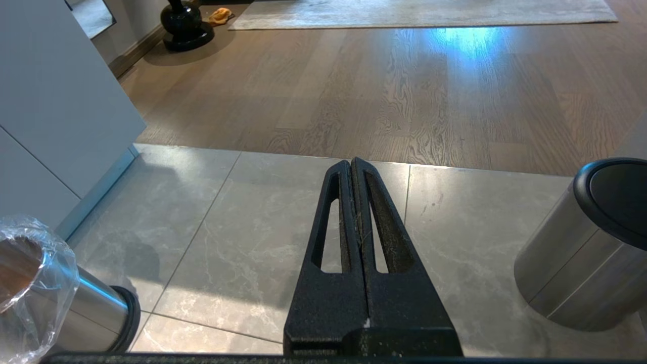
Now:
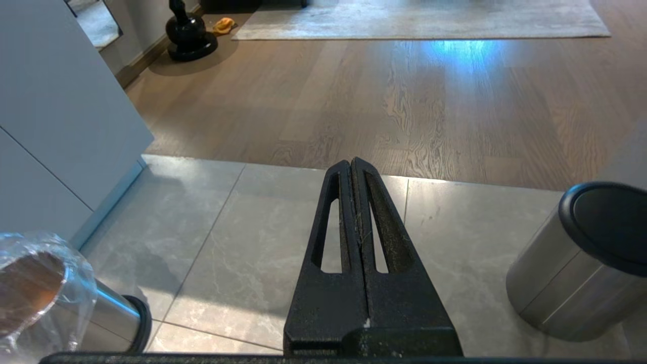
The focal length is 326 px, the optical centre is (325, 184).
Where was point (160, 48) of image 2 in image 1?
[155, 38]
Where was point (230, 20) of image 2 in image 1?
[227, 10]
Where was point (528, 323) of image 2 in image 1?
[538, 312]
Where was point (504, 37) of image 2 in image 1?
[508, 24]
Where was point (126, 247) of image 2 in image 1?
[116, 237]
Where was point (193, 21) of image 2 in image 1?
[188, 10]
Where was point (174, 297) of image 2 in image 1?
[164, 287]
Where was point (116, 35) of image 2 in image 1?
[109, 24]
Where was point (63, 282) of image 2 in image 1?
[41, 267]
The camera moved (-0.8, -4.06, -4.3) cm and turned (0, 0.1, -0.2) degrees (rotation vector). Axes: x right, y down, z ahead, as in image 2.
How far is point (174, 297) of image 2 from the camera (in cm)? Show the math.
Same point in image 1: (164, 287)
Lens distortion: small
Corrected for the turn = (164, 287) rotated by (0, -0.1, 0.2) degrees = (163, 287)
Disparity in x = 163 − 174 = -11 px
Pixels from centre = 163 − 325 = -162 px
Depth = (focal length × move right − pixels from centre × move ahead) / disparity = (326 × (-0.8) − (-162) × (-4.3)) / (-11) = (-260.8 − 696.6) / (-11) = -957.4 / (-11) = 87.0 cm
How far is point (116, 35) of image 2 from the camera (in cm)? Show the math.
Same point in image 1: (109, 24)
Lens distortion: small
Corrected for the turn = (109, 24) rotated by (0, -0.1, 0.2) degrees = (109, 23)
Disparity in y = 23 − 35 = -12 px
Pixels from centre = 23 − 184 = -161 px
Depth = (focal length × move down − pixels from centre × move ahead) / disparity = (326 × (-4.06) − (-161) × (-4.3)) / (-12) = (-1323.56 − 692.3) / (-12) = -2015.86 / (-12) = 168.0 cm
